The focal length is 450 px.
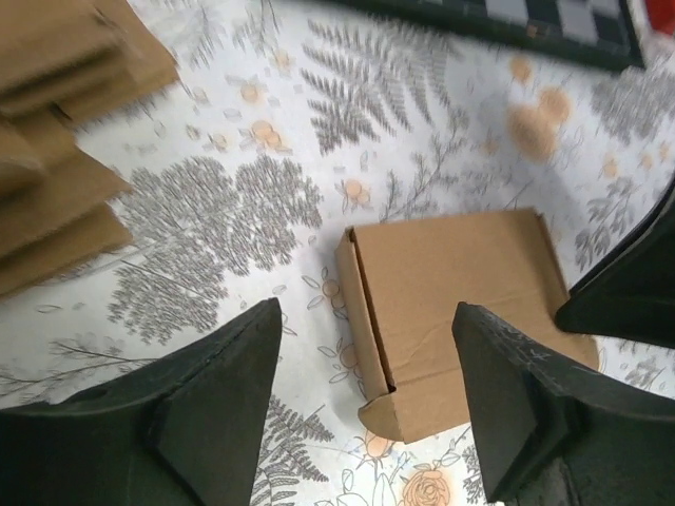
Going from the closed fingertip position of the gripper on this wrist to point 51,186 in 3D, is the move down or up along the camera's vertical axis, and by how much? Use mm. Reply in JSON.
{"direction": "up", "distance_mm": 46}

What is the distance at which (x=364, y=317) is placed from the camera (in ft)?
0.721

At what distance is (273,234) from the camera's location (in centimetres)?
24.3

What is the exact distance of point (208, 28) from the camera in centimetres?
26.4

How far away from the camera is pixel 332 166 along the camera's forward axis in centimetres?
26.5

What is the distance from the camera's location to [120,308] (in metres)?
0.212

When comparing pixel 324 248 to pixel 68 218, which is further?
pixel 324 248

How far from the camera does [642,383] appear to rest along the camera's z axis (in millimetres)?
294

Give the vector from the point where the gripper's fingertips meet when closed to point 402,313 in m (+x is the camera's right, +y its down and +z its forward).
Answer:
(0.022, 0.009, 0.072)

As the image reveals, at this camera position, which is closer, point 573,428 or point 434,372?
point 573,428

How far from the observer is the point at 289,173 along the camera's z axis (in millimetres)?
255

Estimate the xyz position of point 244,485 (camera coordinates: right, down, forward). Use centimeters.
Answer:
(-2.3, 5.8, 11.5)

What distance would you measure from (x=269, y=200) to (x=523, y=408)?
18.8cm

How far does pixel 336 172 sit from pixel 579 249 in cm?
18.3

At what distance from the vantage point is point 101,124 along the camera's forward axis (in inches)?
9.12

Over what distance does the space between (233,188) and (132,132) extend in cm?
5.5

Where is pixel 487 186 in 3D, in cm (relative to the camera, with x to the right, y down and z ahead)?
(10.1, -4.5, 29.7)

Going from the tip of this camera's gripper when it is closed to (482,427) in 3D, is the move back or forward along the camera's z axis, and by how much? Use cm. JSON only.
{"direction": "back", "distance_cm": 3.3}

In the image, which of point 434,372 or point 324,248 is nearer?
point 434,372

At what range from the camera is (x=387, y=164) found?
0.909 ft

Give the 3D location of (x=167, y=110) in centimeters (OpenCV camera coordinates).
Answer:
(-8.8, -7.4, 24.4)

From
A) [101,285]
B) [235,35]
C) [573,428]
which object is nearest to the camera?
[573,428]

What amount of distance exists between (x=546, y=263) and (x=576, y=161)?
0.119 meters

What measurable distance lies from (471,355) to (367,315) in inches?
3.62

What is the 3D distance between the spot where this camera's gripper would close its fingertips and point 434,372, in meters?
0.085

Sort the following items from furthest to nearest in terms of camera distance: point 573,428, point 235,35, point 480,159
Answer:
point 480,159, point 235,35, point 573,428

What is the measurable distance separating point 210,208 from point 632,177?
324mm
